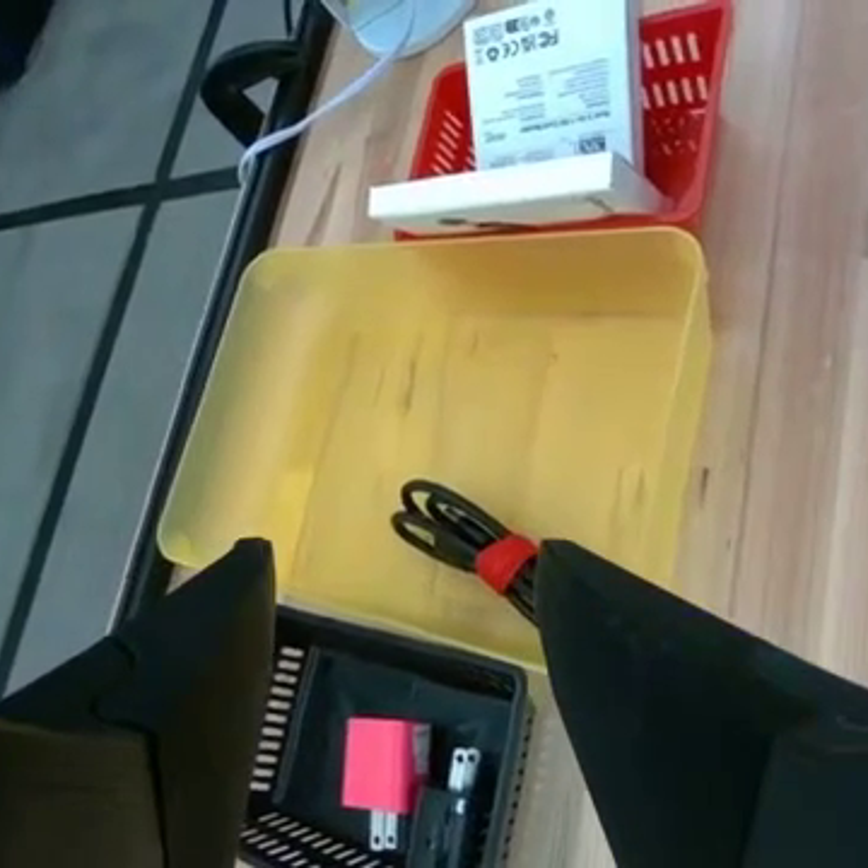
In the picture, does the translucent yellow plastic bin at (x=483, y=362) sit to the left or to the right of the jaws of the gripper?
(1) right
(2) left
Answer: (1) right
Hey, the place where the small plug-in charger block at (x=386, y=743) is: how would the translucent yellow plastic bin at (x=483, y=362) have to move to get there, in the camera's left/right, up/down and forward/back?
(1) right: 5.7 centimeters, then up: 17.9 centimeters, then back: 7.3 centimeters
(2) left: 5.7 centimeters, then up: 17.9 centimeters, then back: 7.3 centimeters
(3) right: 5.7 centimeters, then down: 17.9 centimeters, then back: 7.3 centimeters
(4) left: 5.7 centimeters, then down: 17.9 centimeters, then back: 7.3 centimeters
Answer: (4) left: 5.7 centimeters, then down: 17.9 centimeters, then back: 7.3 centimeters
